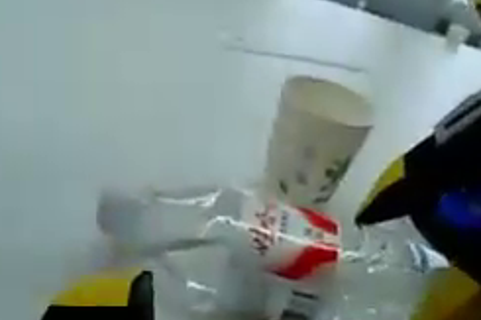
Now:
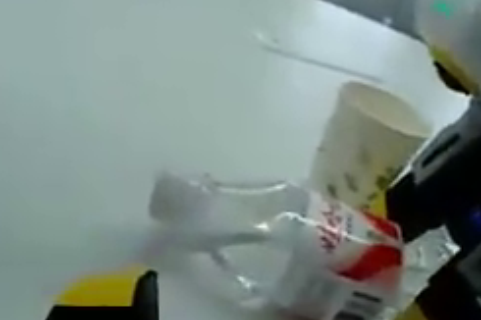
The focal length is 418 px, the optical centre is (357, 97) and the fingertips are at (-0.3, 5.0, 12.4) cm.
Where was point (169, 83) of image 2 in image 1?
[129, 94]
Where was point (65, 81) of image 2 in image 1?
[29, 104]
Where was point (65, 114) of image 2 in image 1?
[28, 136]
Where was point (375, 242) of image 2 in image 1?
[311, 240]
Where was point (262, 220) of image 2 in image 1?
[199, 226]
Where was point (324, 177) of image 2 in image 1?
[275, 173]
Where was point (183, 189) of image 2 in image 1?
[124, 203]
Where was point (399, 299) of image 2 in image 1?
[341, 292]
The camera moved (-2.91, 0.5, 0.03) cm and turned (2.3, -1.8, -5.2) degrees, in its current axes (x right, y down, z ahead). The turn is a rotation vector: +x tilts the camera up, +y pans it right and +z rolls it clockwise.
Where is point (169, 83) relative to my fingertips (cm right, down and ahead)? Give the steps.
In image 1: (129, 94)
Lens distortion: too large to triangulate
Depth by eye ≈ 32.7 cm
Right of the camera ≈ -15.9 cm
Down from the camera ≈ -1.2 cm
Offset = (right, down, depth) - fingertips = (-15.9, -1.2, 32.7) - (-0.3, 5.0, 12.4) = (-15.6, -6.2, 20.3) cm
If I closed now, would that point be between the fingertips? no
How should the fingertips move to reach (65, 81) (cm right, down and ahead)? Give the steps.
In image 1: (29, 104)
Lens distortion: too large to triangulate
Depth by eye ≈ 24.6 cm
Right of the camera ≈ -21.0 cm
Down from the camera ≈ -1.2 cm
Offset = (right, down, depth) - fingertips = (-21.0, -1.2, 24.6) - (-0.3, 5.0, 12.4) = (-20.7, -6.2, 12.2) cm
If I closed now, would that point be between the fingertips? no
